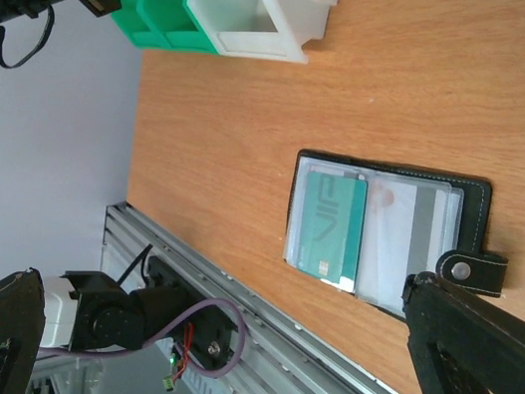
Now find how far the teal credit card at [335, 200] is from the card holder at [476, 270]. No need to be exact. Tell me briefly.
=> Best guess: 11cm.
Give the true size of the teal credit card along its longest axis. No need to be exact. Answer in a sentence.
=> It's 8cm long.
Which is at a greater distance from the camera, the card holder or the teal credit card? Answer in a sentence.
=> The teal credit card sits farther back.
